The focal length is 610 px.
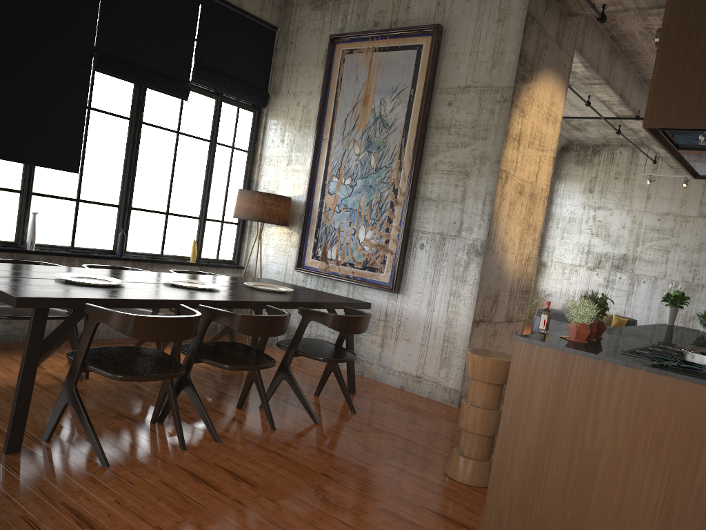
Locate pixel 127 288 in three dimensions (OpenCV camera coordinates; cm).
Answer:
(-178, 3, 481)

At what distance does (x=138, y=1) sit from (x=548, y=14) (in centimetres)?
464

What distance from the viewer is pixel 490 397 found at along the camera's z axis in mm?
4546

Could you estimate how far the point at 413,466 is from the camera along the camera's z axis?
474cm

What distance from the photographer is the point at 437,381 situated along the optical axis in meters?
6.92

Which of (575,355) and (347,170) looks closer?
(575,355)

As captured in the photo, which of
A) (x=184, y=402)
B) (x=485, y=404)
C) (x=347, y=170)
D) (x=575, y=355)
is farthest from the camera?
(x=347, y=170)

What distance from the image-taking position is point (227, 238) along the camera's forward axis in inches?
342

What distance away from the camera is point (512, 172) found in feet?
22.4

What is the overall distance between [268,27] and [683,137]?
6509 mm

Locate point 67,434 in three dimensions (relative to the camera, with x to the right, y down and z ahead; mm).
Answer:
(-2010, 1052, 4297)

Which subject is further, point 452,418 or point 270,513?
point 452,418

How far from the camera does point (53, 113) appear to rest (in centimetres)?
646

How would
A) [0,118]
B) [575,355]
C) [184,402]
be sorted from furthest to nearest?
1. [0,118]
2. [184,402]
3. [575,355]

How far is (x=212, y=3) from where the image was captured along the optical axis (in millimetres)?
7733

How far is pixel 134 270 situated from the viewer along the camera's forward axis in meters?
6.13

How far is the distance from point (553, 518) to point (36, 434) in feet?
11.2

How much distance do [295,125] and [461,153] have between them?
2.65 m

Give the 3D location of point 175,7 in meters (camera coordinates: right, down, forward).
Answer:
(-2.13, -3.33, 7.35)

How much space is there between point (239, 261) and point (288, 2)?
3704 millimetres

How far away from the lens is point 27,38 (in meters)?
6.13

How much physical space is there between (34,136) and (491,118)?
4826mm

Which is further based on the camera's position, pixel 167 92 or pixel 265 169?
pixel 265 169
